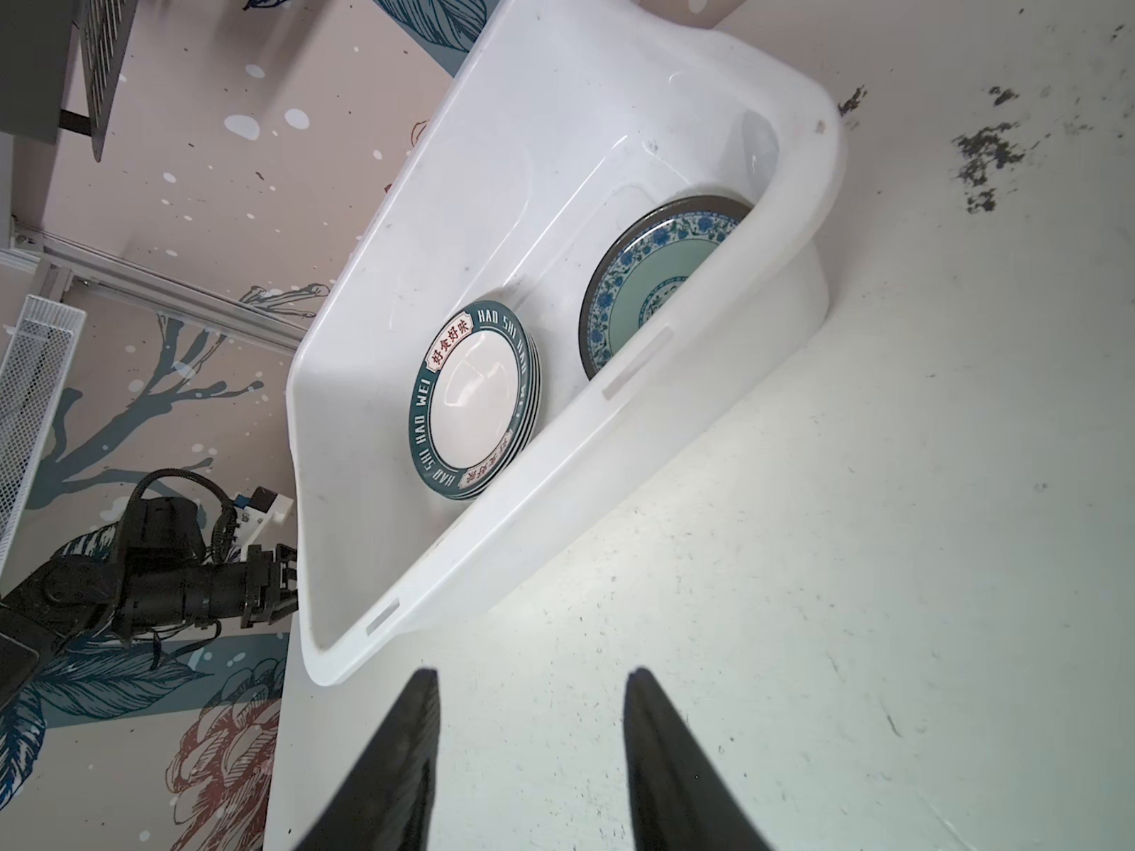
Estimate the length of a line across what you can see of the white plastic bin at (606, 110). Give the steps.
Physical size ≈ 34.8 cm
Opposite edges: (373, 653), (733, 39)
Apparent size = √((733 - 373)² + (653 - 39)²) = 712 px
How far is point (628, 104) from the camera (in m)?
0.394
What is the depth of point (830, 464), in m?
0.271
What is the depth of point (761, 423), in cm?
30.2
